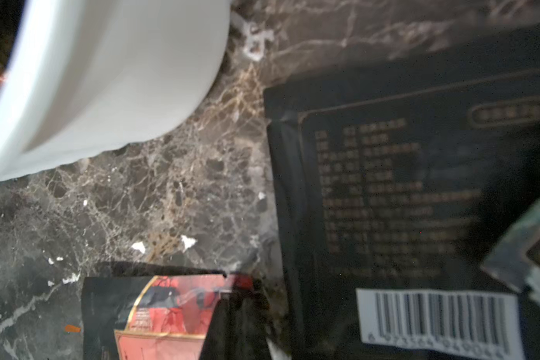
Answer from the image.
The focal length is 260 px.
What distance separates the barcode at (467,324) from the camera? Roughly 65 millimetres from the viewpoint.
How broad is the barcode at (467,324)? 15 millimetres wide.
